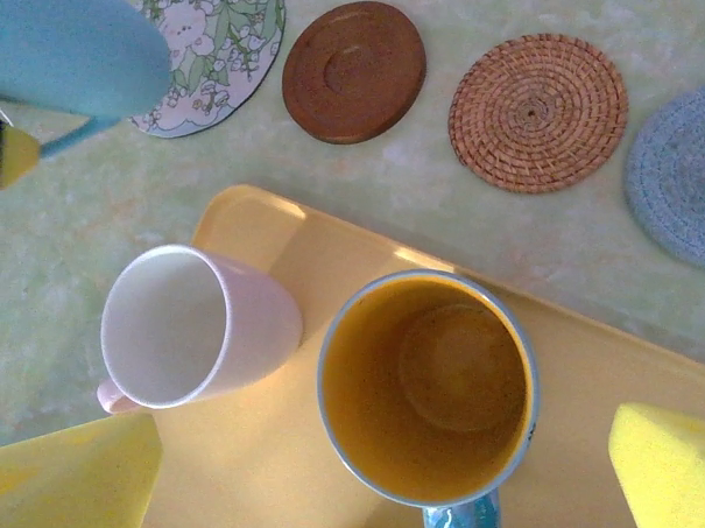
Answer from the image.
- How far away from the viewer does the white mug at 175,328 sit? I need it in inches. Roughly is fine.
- 11 in, roughly.
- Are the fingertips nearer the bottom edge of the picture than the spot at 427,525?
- No.
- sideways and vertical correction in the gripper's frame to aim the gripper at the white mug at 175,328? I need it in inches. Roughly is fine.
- Move the gripper 5 in left and 3 in down.
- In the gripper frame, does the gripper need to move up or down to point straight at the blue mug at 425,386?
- In the gripper's frame, pointing straight at the blue mug at 425,386 requires the gripper to move down.
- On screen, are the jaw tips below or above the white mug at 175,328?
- The jaw tips appear below the white mug at 175,328 in the photo.
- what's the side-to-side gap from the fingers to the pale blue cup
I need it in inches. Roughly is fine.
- Estimate: 6 in left.
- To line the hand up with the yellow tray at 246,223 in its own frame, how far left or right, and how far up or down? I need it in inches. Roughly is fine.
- It's 4 in left and 2 in down.
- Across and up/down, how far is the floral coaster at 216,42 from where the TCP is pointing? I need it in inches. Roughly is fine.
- It needs 6 in left and 3 in up.
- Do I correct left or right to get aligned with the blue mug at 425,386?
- Should be right.
